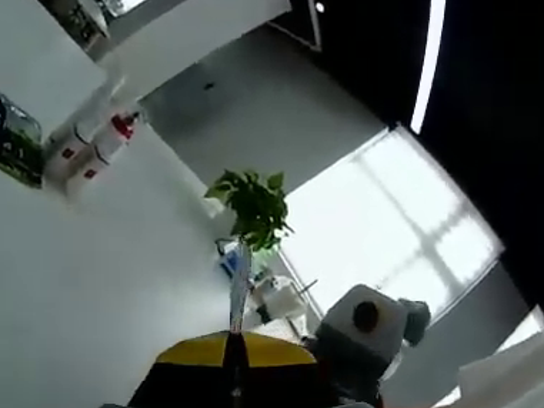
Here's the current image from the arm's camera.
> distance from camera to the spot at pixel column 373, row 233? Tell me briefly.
Around 2.54m.
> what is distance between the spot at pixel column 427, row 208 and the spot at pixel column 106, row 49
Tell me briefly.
Estimated: 3.27m.
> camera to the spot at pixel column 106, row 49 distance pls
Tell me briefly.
Depth: 2.17m.
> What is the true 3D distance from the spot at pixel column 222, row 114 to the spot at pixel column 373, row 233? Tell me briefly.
My estimate is 1.98m.
